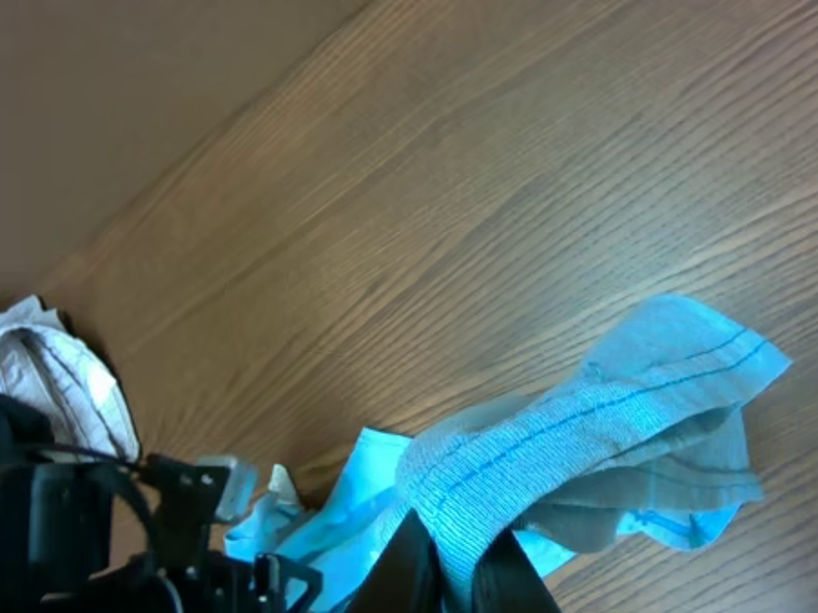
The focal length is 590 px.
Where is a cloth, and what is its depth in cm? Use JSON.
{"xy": [40, 363], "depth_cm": 65.8}
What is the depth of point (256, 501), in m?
0.566
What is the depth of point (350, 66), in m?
0.581
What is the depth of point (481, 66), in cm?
52.8
